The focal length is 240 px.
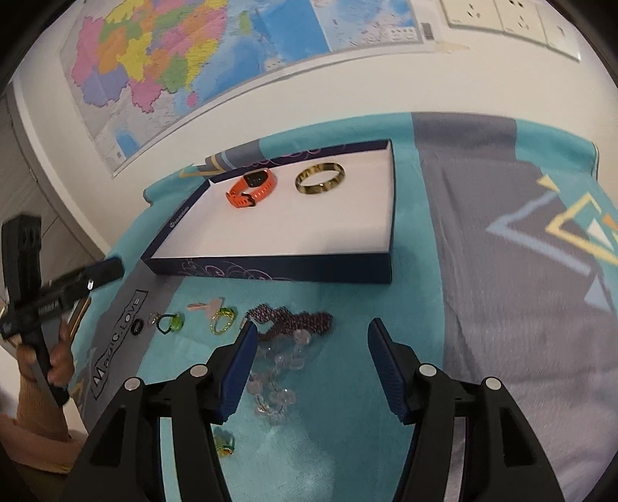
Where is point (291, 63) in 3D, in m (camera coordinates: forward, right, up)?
(0.259, -0.030, 0.307)

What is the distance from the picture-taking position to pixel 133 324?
8.72 inches

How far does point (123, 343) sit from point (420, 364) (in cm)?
29.9

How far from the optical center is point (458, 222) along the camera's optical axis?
0.17 m

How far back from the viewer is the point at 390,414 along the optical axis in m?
0.10

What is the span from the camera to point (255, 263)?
0.589ft

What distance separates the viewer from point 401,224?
0.19m

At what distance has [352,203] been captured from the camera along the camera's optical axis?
22.7 cm

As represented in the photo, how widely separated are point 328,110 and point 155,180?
515 millimetres

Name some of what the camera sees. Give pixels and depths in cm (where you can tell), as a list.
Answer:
- map [174, 58]
- dark-blue tray [270, 267]: 17.7 cm
- orange watch [267, 185]: 28.5 cm
- pink clip [208, 308]: 19.8 cm
- gold-and-black bangle [318, 188]
- dark beaded bracelet [301, 323]

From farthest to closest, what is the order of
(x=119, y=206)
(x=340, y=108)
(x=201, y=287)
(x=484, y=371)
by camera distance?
(x=119, y=206) > (x=340, y=108) > (x=201, y=287) > (x=484, y=371)

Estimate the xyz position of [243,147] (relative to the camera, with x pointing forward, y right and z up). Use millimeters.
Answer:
(385, -125, 219)

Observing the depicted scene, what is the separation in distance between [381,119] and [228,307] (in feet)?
1.04

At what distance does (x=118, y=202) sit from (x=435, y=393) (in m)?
1.04

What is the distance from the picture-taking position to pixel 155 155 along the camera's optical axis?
1.510 feet

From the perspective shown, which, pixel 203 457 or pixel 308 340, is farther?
pixel 308 340

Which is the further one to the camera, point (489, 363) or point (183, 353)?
point (183, 353)

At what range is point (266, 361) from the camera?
14.7 cm
